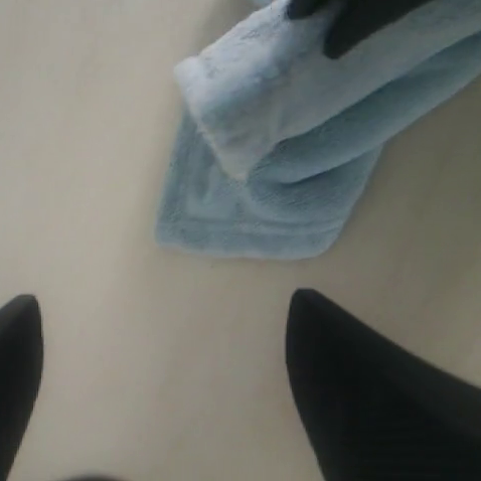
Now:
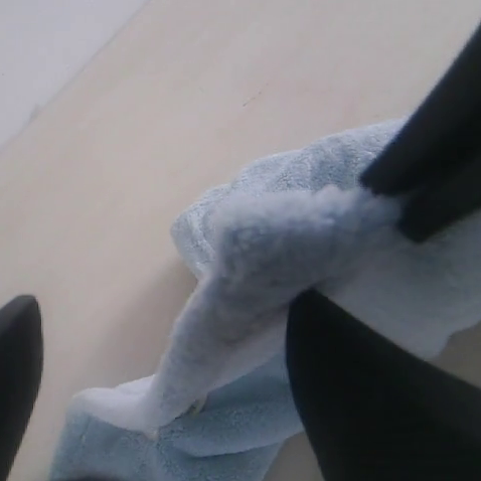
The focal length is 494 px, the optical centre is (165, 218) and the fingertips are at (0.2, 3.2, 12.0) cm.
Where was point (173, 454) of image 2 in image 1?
[266, 186]
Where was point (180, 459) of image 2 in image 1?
[274, 189]
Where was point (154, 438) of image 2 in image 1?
[243, 177]
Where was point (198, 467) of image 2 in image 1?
[295, 192]
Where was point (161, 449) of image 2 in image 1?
[253, 185]
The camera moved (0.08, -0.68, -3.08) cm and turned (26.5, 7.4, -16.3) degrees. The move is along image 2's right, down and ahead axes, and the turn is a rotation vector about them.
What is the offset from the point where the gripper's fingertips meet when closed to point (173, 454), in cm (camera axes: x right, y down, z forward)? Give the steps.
In image 1: (266, 186)
Lens distortion: too large to triangulate
Depth ≈ 29.7 cm
Right of the camera = (x − centre x) × depth ÷ focal length = (173 − 165) × 29.7 ÷ 494 = 0.5 cm
Down from the camera = (y − centre y) × depth ÷ focal length = (454 − 218) × 29.7 ÷ 494 = 14.2 cm
Offset = (right, down, depth) − fingertips = (0.5, 14.2, 29.7) − (0.2, 3.2, 12.0) = (0.3, 11.0, 17.7) cm
Between the fingers? no
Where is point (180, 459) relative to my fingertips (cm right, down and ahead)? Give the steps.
In image 1: (274, 189)
Lens distortion: too large to triangulate
Depth ≈ 29.5 cm
Right of the camera = (x − centre x) × depth ÷ focal length = (180 − 165) × 29.5 ÷ 494 = 0.9 cm
Down from the camera = (y − centre y) × depth ÷ focal length = (459 − 218) × 29.5 ÷ 494 = 14.4 cm
Offset = (right, down, depth) − fingertips = (0.9, 14.4, 29.5) − (0.2, 3.2, 12.0) = (0.7, 11.2, 17.5) cm
Between the fingers? no
